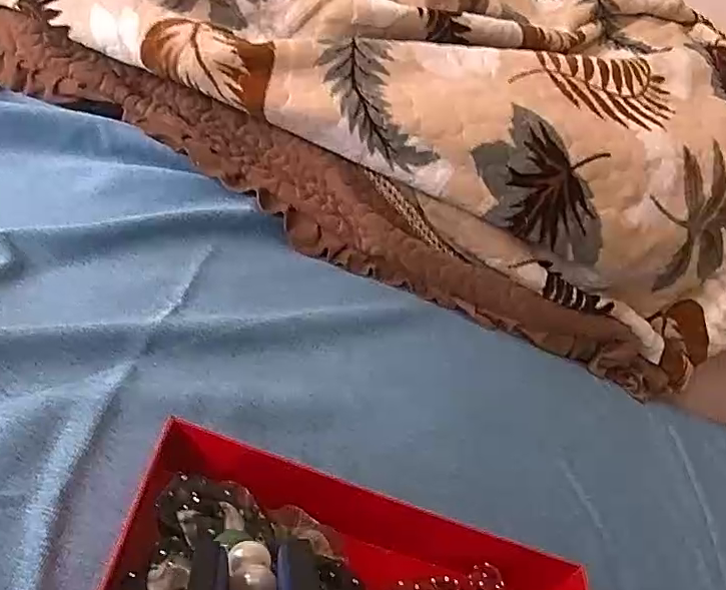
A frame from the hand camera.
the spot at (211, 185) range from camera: 19.4 in.
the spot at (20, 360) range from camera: 11.0 in.
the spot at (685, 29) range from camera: 26.2 in.
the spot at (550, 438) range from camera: 17.9 in.
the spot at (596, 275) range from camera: 21.5 in.
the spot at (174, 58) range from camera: 18.0 in.
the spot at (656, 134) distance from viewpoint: 20.3 in.
